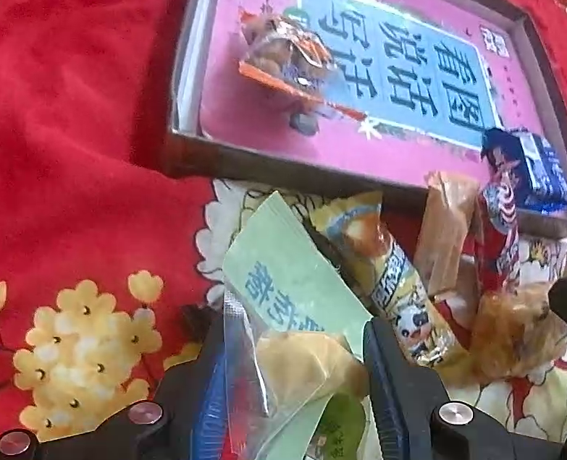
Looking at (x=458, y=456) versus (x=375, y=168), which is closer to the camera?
(x=458, y=456)

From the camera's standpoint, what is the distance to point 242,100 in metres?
0.240

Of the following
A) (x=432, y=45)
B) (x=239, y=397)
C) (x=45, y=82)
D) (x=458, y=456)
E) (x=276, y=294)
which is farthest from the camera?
(x=432, y=45)

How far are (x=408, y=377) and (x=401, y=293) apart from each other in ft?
0.420

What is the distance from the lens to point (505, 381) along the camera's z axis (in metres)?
0.239

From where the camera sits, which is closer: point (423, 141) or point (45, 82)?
point (45, 82)

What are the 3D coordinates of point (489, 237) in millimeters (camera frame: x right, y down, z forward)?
(111, 5, 222)

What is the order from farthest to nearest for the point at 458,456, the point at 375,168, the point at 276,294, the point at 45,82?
1. the point at 375,168
2. the point at 45,82
3. the point at 276,294
4. the point at 458,456

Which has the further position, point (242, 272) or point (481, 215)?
point (481, 215)

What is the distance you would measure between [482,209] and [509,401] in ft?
0.405

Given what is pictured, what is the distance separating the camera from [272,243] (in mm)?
146

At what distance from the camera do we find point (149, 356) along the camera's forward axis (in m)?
0.178

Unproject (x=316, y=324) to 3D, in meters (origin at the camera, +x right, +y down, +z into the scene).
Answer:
(0.011, 0.031, 0.145)

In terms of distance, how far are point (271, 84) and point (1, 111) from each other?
132 mm

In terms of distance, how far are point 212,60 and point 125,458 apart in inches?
8.74

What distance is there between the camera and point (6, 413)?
0.147 m

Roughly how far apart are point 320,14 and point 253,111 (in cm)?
10.7

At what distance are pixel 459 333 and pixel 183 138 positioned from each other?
0.609 feet

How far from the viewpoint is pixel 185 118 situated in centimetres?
22.3

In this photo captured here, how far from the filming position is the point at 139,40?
230mm

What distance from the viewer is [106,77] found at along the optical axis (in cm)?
21.7

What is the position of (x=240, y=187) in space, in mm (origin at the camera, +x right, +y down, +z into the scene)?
(-21, -21, 218)

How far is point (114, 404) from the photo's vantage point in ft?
0.531
